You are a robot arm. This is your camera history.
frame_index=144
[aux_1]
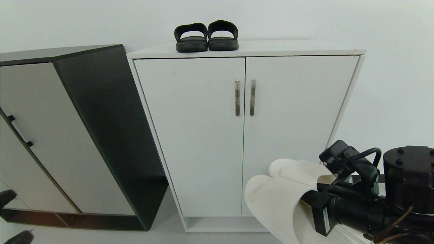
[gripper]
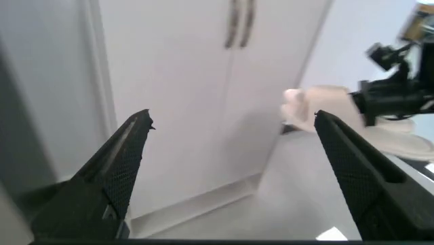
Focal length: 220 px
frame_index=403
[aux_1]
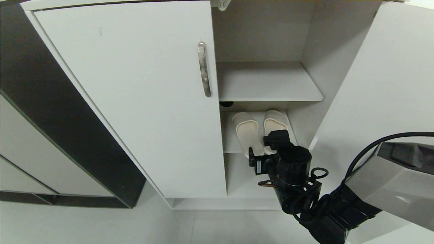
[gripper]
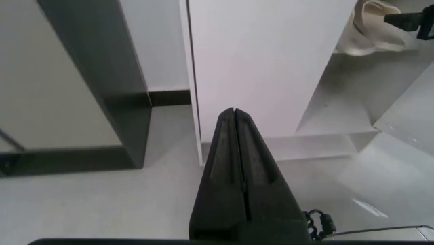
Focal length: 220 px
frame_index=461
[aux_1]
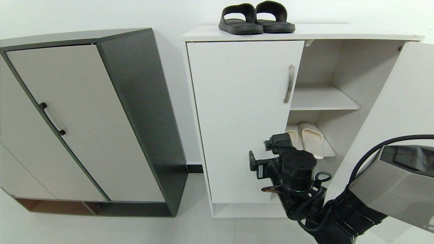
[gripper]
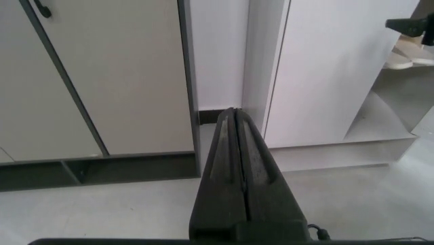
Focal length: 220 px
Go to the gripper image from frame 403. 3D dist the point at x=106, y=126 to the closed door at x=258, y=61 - 363 mm
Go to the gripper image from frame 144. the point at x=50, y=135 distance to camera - 783 mm
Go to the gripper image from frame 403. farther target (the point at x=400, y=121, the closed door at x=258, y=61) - the point at x=400, y=121
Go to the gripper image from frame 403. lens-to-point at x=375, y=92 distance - 591 mm
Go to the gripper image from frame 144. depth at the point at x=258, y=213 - 862 mm
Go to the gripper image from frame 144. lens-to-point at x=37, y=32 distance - 600 mm
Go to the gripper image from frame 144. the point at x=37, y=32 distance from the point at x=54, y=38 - 35 mm
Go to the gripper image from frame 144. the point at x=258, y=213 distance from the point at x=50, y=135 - 823 mm
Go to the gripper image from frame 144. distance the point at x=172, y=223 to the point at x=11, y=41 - 714 mm
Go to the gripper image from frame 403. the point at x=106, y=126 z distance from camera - 506 mm
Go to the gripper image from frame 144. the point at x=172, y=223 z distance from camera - 774 mm
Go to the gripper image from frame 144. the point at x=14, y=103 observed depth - 541 mm
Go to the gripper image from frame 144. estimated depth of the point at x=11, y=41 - 583 mm
